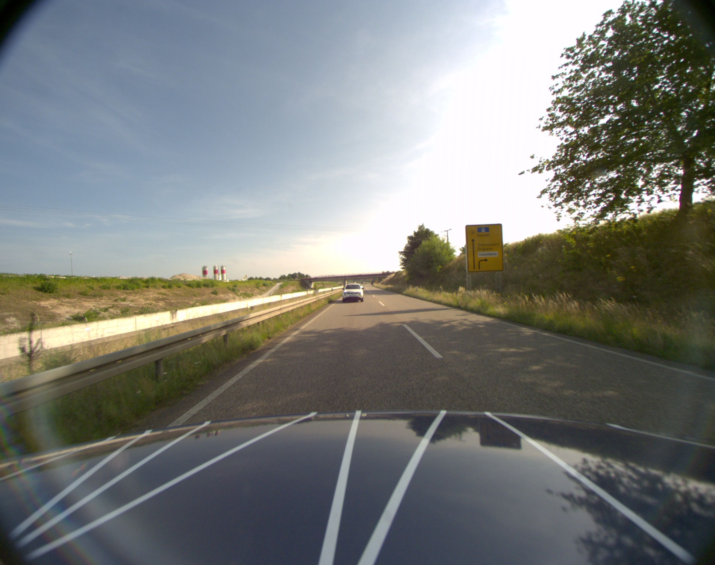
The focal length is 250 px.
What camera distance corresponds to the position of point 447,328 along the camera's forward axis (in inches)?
356

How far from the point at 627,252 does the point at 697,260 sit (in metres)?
3.38

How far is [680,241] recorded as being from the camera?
32.9 ft

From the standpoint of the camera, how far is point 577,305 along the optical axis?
1084cm

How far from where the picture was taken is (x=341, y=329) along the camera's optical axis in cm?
912

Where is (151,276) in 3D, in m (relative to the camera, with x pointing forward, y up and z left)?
(62.27, 2.09, 51.55)

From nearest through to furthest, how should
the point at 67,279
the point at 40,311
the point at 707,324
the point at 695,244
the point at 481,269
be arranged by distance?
the point at 707,324 < the point at 695,244 < the point at 481,269 < the point at 40,311 < the point at 67,279

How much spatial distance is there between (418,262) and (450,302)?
29948 millimetres

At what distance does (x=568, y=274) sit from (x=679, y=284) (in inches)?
201

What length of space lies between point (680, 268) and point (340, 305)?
16.4 metres

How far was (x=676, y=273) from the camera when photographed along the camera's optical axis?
8711 mm

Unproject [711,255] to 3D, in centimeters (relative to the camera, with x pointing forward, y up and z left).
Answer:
(838, 99, -1177)

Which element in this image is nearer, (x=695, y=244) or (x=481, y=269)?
(x=695, y=244)

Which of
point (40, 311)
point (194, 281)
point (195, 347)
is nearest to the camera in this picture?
point (195, 347)

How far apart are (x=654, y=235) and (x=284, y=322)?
16.5 meters

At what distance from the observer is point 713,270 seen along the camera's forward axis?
7555mm

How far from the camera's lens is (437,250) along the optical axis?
38.3m

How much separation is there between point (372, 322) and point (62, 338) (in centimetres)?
3475

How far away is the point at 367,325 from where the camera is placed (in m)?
9.98

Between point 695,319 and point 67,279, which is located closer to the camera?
point 695,319

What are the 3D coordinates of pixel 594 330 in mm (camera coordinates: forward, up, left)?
(6496, -1159, -6100)

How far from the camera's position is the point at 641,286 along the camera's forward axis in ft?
30.3
